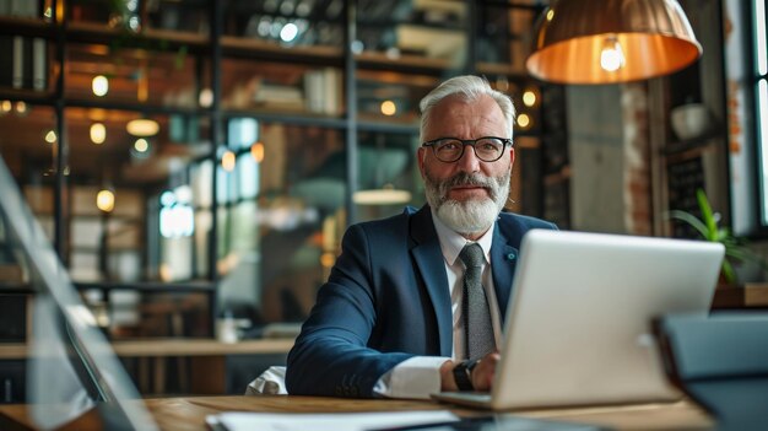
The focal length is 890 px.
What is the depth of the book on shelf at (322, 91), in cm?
613.7
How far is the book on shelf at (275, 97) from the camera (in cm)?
600.4
